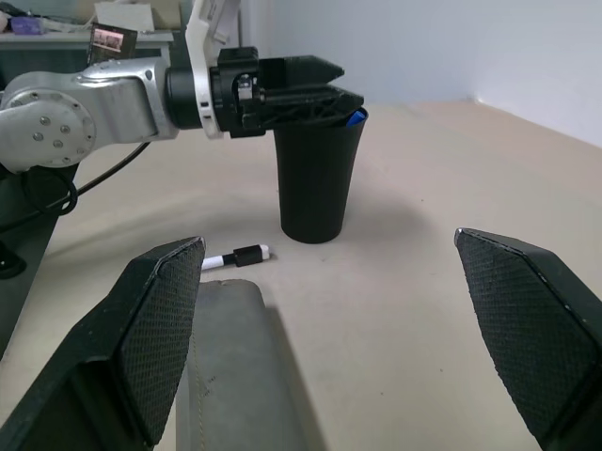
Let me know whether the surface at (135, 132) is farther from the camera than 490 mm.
no
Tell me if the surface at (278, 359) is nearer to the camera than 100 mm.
no
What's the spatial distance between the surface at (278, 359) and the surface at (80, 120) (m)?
Somewhere around 0.209 m.
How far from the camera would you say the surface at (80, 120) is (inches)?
The depth is 10.1 in.
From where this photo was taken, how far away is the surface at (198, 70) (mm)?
It's roughly 255 mm from the lens.
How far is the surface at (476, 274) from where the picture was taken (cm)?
9.2 cm.
